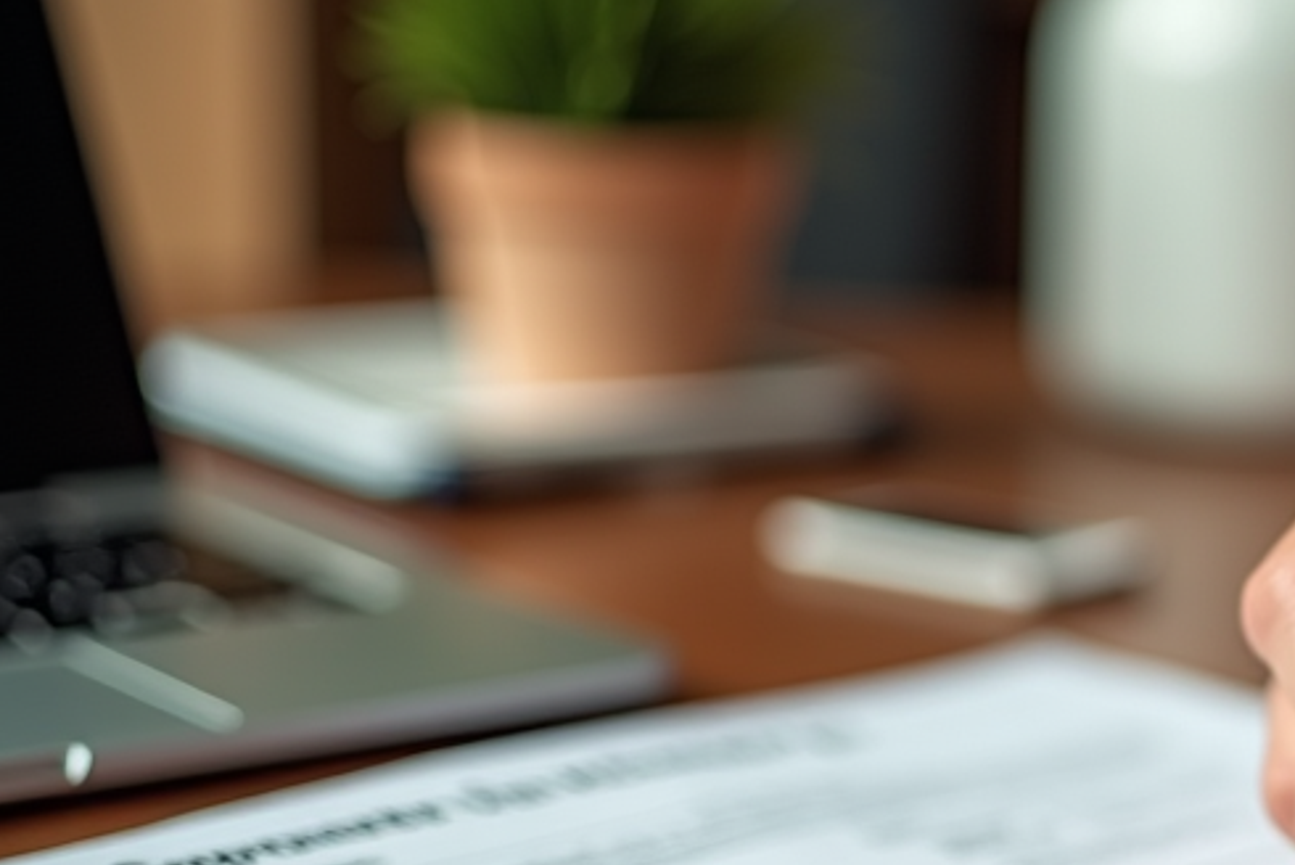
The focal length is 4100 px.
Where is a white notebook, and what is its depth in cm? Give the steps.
Location: (477, 427)
Opposite edges: (141, 384), (889, 416)
Size in the image = sqrt((889 - 141)**2 + (416 - 384)**2) = 749 px
Actual size ~ 15.5 cm
Depth = focal length * actual size / size in the image = 4100 * 15.5 / 749 = 84.8 cm
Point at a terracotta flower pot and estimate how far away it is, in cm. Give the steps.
Location: (598, 239)
Opposite edges: (432, 234), (770, 244)
Size in the image = sqrt((770 - 432)**2 + (244 - 234)**2) = 338 px
Actual size ~ 6.9 cm
Depth = focal length * actual size / size in the image = 4100 * 6.9 / 338 = 83.7 cm
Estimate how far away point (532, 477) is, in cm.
82.2
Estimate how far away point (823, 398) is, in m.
0.878
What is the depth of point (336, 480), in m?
0.822
